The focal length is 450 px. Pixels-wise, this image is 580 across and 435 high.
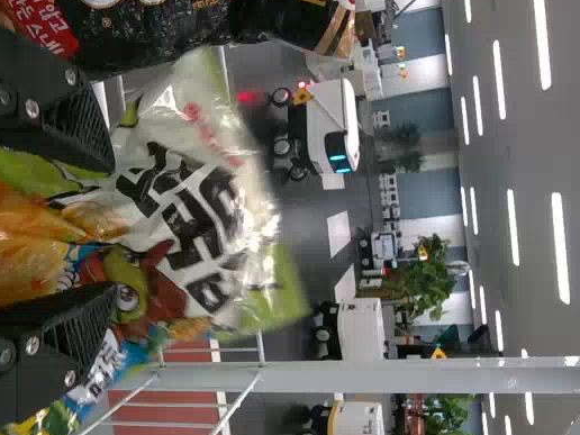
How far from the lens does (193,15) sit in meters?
0.237

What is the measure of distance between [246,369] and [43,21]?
0.752ft

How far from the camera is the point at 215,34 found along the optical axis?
25.3cm

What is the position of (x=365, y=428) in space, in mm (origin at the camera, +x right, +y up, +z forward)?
(647, -1812, 3770)

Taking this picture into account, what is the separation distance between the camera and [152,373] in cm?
29.5

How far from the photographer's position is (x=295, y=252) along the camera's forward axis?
4.036 metres

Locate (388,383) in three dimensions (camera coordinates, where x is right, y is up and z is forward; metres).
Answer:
(0.058, -0.100, 0.264)

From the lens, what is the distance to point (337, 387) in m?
0.273

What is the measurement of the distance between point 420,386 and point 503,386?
1.71 inches

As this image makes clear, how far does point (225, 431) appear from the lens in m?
2.598

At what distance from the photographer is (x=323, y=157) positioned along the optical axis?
3.723 m

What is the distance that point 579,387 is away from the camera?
23.9 centimetres

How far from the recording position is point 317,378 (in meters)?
0.277

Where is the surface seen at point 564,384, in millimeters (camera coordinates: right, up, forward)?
(147, -90, 240)
